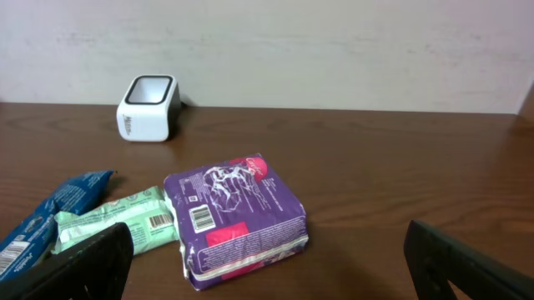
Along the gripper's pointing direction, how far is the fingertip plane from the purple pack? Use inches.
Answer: About 5.1 in.
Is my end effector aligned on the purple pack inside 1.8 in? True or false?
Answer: False.
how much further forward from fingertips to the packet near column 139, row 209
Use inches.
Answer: About 6.5 in.
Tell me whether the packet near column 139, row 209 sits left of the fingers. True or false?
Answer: True.
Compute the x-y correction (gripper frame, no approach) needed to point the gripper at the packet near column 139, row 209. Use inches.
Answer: Left by 5.3 in and down by 4.3 in.
